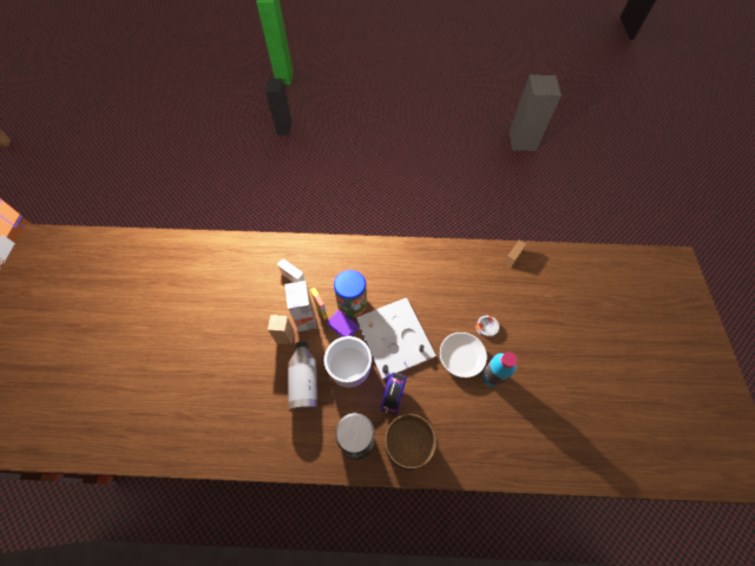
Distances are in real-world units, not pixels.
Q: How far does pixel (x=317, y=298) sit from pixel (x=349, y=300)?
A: 7.7 centimeters
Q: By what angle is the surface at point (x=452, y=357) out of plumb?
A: 88°
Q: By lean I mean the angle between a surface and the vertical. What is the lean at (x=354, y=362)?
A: 90°
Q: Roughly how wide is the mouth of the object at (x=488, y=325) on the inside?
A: 4.3 centimeters
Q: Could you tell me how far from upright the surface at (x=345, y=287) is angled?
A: 89°
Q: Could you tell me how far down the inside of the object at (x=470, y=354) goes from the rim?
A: 2.0 centimeters
